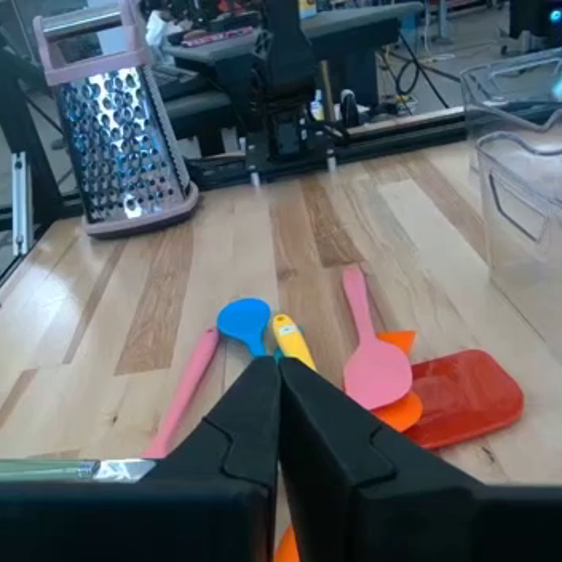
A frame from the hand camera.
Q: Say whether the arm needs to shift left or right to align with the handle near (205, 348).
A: left
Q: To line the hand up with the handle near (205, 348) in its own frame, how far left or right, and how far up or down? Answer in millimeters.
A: left 32mm, down 124mm
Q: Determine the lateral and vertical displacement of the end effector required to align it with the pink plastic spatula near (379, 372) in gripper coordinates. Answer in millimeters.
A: right 75mm, down 94mm
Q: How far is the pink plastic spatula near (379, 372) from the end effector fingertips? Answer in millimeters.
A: 209mm
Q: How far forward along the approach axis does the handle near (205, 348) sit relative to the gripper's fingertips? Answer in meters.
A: 0.261m
